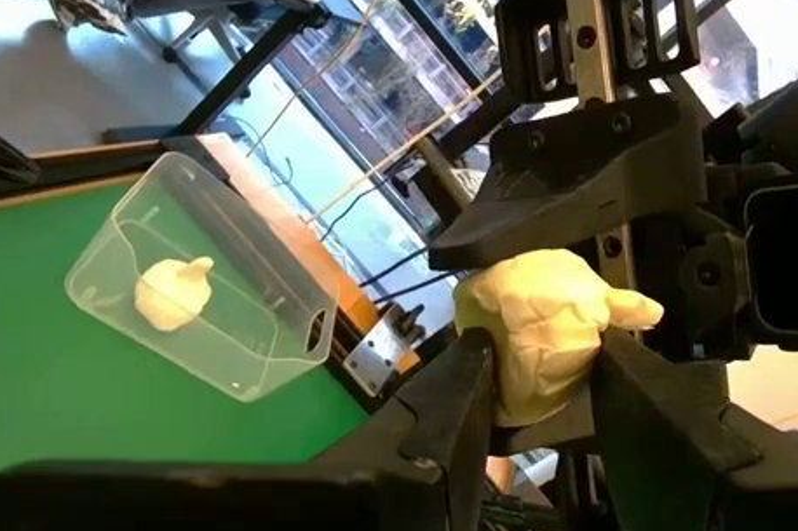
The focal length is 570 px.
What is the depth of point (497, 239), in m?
0.130
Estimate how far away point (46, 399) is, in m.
0.361
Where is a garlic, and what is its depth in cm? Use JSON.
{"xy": [171, 289], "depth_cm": 44.1}
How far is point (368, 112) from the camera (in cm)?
299.0
